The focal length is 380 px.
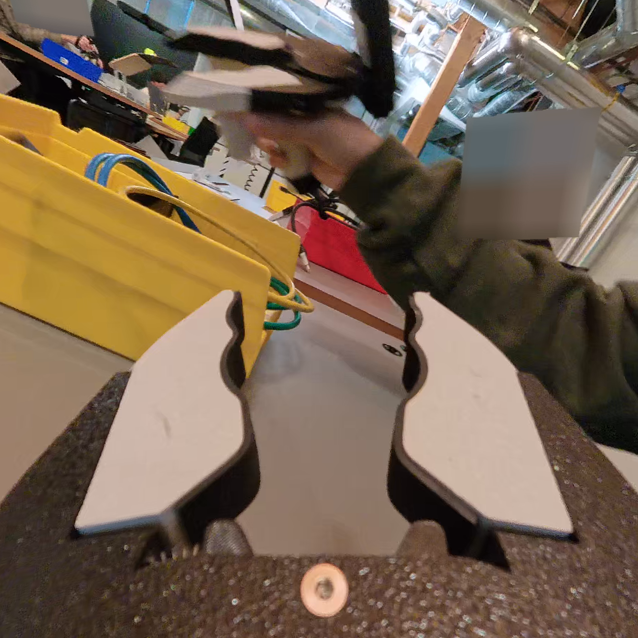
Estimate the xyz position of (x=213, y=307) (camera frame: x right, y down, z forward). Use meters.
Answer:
(-0.031, -0.003, 0.114)

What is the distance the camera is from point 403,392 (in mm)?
443

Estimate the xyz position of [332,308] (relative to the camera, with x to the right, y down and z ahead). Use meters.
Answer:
(0.023, -0.016, 0.630)

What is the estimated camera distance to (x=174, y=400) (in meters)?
0.08

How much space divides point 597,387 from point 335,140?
1.018 feet

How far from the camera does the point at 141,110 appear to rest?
135.56 inches

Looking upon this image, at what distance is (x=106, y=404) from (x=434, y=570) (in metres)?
0.07

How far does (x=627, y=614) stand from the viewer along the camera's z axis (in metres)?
0.05

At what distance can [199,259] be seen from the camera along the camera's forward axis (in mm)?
229

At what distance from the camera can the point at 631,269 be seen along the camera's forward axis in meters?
3.04

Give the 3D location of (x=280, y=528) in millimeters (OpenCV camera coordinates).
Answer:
(-19, 107, 194)

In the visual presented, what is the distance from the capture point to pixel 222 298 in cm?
11.8

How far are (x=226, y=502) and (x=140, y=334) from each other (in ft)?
0.69

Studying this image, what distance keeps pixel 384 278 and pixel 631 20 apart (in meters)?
3.36

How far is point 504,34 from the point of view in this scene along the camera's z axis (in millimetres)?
2957

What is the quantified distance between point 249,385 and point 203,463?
0.779 feet

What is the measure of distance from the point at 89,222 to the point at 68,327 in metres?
0.08

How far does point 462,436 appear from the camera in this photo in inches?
2.89
